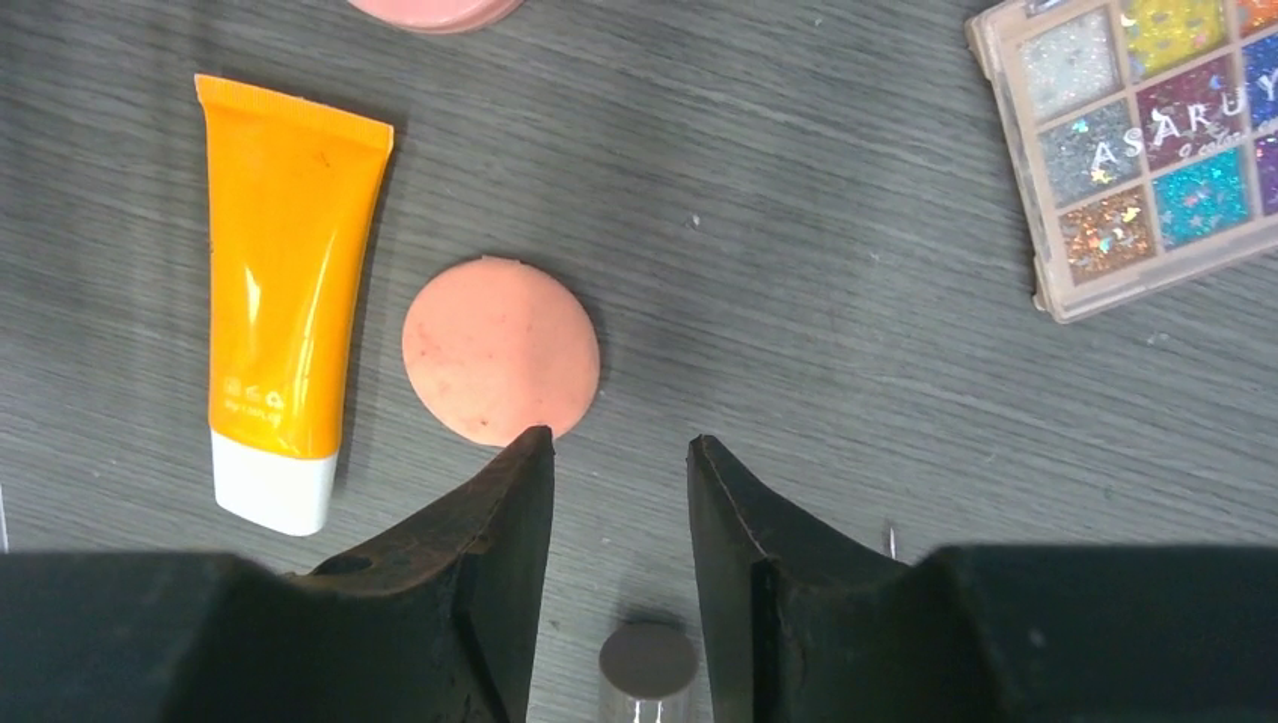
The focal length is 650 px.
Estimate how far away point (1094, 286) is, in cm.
15.1
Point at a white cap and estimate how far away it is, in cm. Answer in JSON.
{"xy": [273, 488], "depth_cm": 17.9}
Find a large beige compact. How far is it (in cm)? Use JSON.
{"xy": [499, 332], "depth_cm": 16.7}
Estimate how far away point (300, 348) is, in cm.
16.4
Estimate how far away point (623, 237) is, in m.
0.162
